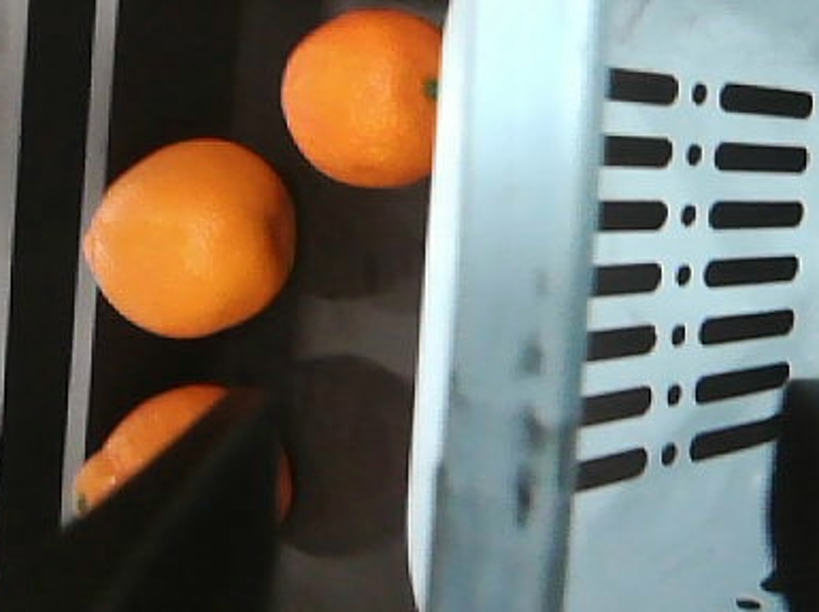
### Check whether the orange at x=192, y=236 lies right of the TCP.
No.

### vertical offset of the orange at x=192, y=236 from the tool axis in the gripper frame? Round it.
In the gripper frame, the vertical correction needed to align with the orange at x=192, y=236 is 12 cm down.

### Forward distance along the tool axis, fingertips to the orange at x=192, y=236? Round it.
For the fingertips to be even with the orange at x=192, y=236, the arm must advance 32 cm.

